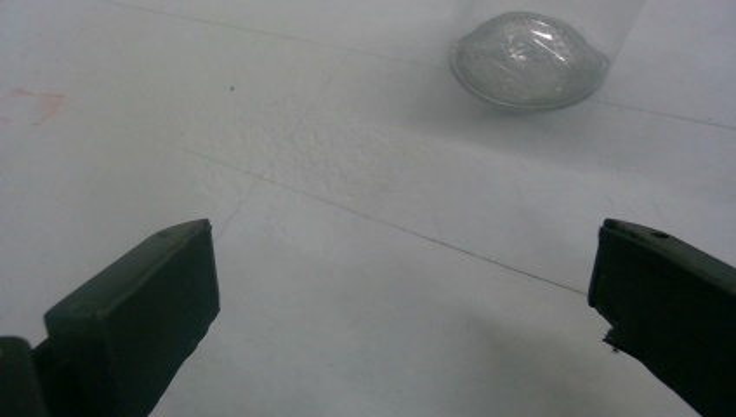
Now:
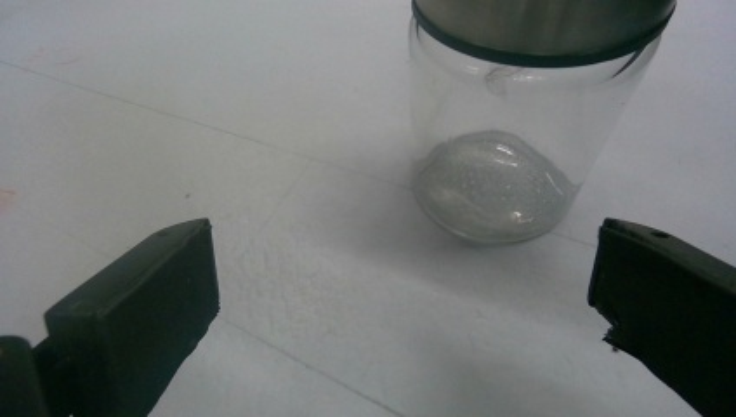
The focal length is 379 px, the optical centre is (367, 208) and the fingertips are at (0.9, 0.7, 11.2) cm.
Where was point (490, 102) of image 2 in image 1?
out of view
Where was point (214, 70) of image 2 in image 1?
out of view
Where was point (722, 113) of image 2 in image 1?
out of view
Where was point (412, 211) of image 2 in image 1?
[452, 88]
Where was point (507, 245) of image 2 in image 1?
[547, 111]
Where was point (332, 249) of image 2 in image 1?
[378, 123]
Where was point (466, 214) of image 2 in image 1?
[506, 87]
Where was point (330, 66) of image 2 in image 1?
out of view
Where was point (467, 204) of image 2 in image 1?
[508, 75]
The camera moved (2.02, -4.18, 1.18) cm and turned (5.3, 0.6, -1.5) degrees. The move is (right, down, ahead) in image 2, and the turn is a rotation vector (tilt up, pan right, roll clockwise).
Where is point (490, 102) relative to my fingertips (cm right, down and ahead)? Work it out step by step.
Match in image 1: out of view, so can't triangulate
Depth by eye ≈ 13.8 cm
Right of the camera = (x - centre x) × depth / focal length = (490 - 367) × 13.8 / 379 = 4.5 cm
Down from the camera = (y - centre y) × depth / focal length = (102 - 208) × 13.8 / 379 = -3.9 cm
Offset = (right, down, depth) - fingertips = (4.5, -3.9, 13.8) - (0.9, 0.7, 11.2) = (3.6, -4.6, 2.6) cm
Would the fingertips close on that exact spot? no
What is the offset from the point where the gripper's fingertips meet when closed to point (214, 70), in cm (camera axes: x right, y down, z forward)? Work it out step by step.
Match in image 1: out of view, so can't triangulate
Depth by eye ≈ 26.8 cm
Right of the camera = (x - centre x) × depth / focal length = (214 - 367) × 26.8 / 379 = -10.8 cm
Down from the camera = (y - centre y) × depth / focal length = (70 - 208) × 26.8 / 379 = -9.8 cm
Offset = (right, down, depth) - fingertips = (-10.8, -9.8, 26.8) - (0.9, 0.7, 11.2) = (-11.7, -10.5, 15.6) cm
Would the fingertips close on that exact spot? no
